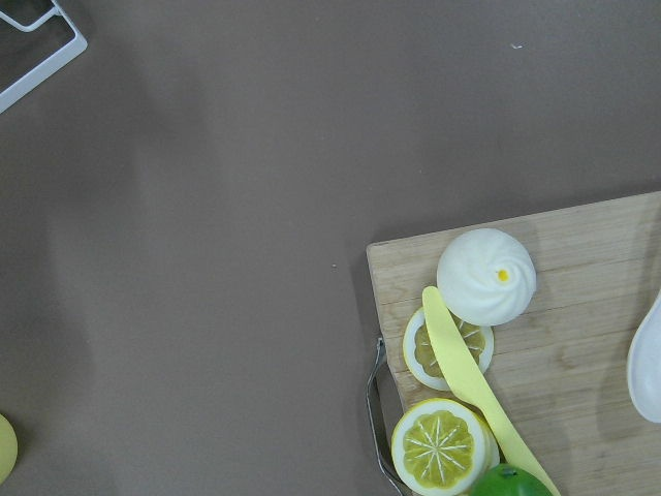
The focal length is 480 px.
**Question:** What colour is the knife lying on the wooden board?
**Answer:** The knife is pale yellow.

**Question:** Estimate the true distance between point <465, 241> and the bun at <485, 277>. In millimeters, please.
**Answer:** Looks like 26 millimeters.

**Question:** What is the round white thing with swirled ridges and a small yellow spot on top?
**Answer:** It looks like a toy steamed bun.

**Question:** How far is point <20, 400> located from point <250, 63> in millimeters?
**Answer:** The distance is about 280 millimeters.

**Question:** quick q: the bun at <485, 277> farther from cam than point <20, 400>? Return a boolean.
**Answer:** false

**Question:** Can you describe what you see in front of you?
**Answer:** A wooden board with a metal handle sits on a plain grey-brown surface, holding lemon pieces, a white swirled bun, a knife, part of a green object and part of a white spoon-like item. Much of the surface to the left is empty, apart from part of a white frame in the top corner and the edge of something yellow lower down.

